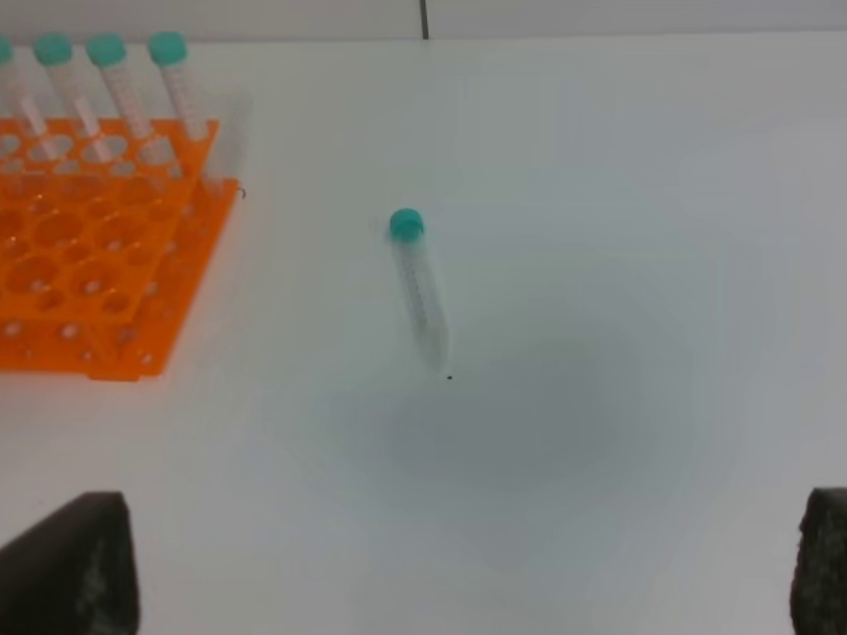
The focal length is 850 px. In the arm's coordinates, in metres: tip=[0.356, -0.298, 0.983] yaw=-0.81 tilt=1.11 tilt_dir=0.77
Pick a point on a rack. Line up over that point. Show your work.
Rack: pixel (79, 255)
Spot straight below the gripper: below the picture
Offset right in the picture ≈ -0.216 m
Offset up in the picture ≈ 0.310 m
Picture right, in the arm's axes = (cos(yaw), sin(yaw)) = (cos(-0.81), sin(-0.81)) = (0.689, -0.724)
Picture up, in the arm's axes = (-sin(yaw), cos(yaw)) = (0.724, 0.689)
Move = offset right · picture right + offset up · picture up = -0.216 · (0.689, -0.724) + 0.310 · (0.724, 0.689) = (0.076, 0.370) m
Goal = tip + move = (0.356, -0.298) + (0.076, 0.370) = (0.432, 0.072) m
Distance to move = √(0.076² + 0.370²) = 0.378 m
Already lined up (within 0.02 m)? 0.378 ≥ 0.02, so no
